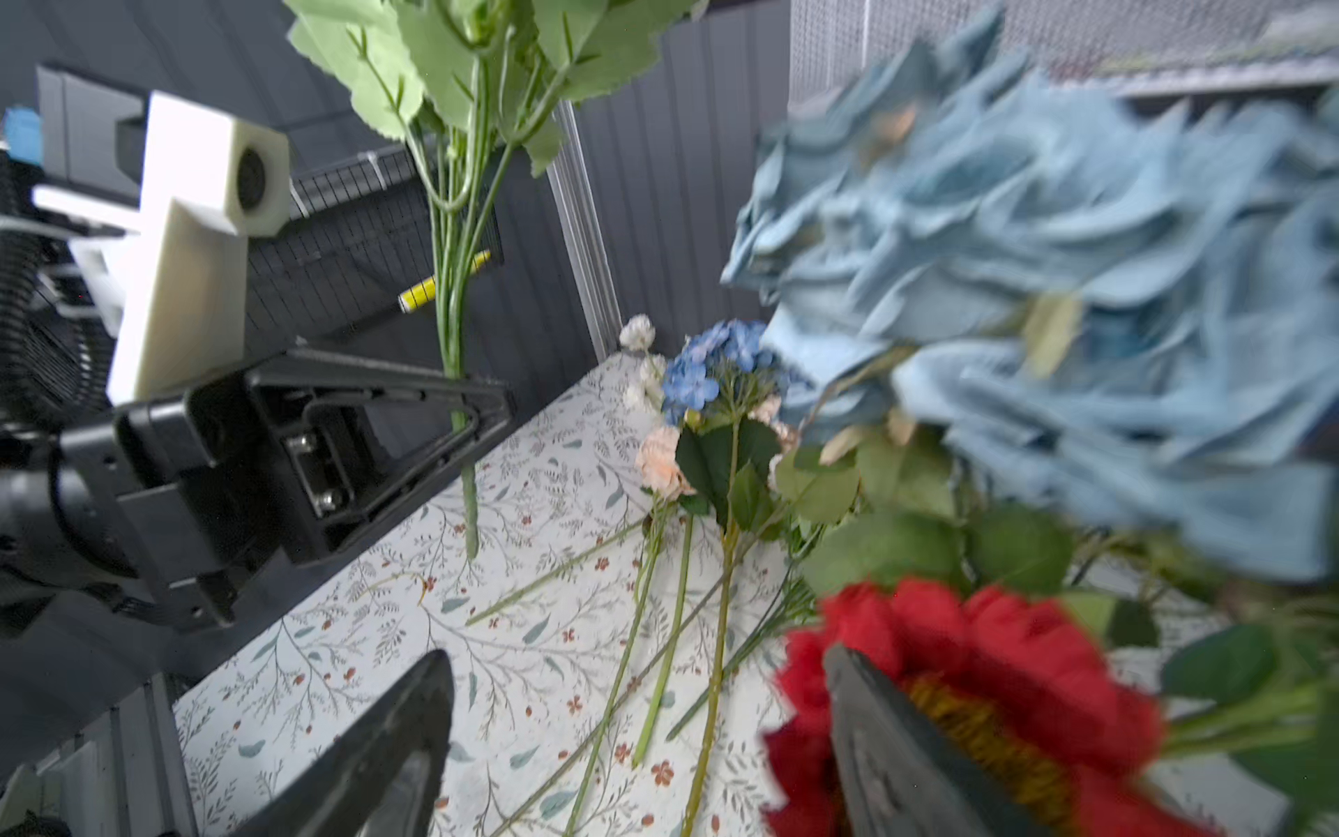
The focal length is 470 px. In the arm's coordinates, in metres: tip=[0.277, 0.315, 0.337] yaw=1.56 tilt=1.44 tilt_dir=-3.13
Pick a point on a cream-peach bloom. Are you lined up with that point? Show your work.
Cream-peach bloom: pixel (662, 464)
Going straight down, the gripper lands: below the image
Error right in the image ≈ -0.032 m
Error up in the image ≈ 0.343 m
Image right, in the arm's axes = (cos(yaw), sin(yaw)) = (cos(1.56), sin(1.56)) = (0.011, 1.000)
Image up, in the arm's axes = (-sin(yaw), cos(yaw)) = (-1.000, 0.011)
Move = error right × image right + error up × image up = -0.032 × (0.011, 1.000) + 0.343 × (-1.000, 0.011) = (-0.343, -0.028) m
New position = tip + move = (0.277, 0.315) + (-0.343, -0.028) = (-0.066, 0.287) m
Length of the move = √((-0.343)² + (-0.028)²) = 0.344 m
Lined up (within 0.02 m)? 0.344 ≥ 0.02, so no
